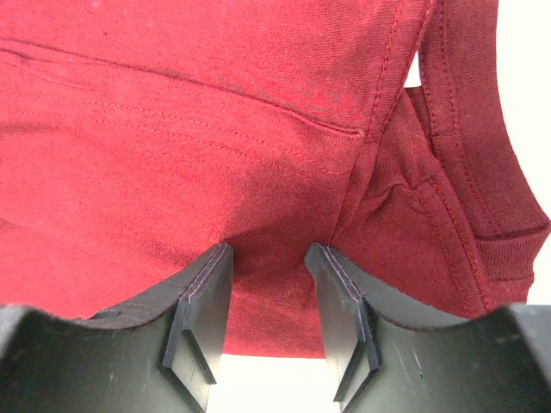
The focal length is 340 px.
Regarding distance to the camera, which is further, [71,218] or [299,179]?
[71,218]

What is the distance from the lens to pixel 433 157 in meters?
0.118

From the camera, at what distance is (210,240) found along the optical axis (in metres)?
0.146

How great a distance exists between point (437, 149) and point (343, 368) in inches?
3.21

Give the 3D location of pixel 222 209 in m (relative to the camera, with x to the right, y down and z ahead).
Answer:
(-0.021, 0.002, 0.137)

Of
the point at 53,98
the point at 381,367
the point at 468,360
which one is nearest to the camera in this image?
the point at 468,360

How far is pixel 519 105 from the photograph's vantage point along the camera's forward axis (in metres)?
0.115

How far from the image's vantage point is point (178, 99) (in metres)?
0.126

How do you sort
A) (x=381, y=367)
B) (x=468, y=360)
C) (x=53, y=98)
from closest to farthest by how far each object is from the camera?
(x=468, y=360)
(x=381, y=367)
(x=53, y=98)

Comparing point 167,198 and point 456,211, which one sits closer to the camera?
point 456,211

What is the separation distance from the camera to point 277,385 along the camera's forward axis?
187 mm

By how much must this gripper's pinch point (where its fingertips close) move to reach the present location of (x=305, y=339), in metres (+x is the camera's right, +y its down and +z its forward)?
(0.018, 0.046, 0.013)

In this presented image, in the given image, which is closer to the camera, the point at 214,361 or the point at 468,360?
the point at 468,360

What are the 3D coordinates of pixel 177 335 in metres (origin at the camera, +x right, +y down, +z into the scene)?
(-0.020, 0.028, 0.072)

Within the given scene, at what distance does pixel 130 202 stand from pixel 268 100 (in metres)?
0.076

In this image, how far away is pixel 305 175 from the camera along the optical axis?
4.82 inches

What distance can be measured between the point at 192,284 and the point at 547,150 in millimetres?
129

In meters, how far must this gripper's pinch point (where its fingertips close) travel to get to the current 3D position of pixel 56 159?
0.103

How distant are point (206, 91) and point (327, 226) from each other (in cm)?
6.9

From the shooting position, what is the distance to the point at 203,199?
0.452 ft

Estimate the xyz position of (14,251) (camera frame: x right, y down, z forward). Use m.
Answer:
(-0.140, 0.025, 0.180)

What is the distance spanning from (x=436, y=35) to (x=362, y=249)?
8.1cm

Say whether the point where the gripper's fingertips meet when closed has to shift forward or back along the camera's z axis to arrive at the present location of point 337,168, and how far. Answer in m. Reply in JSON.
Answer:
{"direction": "back", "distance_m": 0.029}

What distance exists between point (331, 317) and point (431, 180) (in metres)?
0.059

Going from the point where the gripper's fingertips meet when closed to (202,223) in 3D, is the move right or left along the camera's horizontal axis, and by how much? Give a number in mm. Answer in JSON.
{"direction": "left", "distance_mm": 27}

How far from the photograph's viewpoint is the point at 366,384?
7.3 cm

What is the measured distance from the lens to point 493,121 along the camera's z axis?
0.117 meters
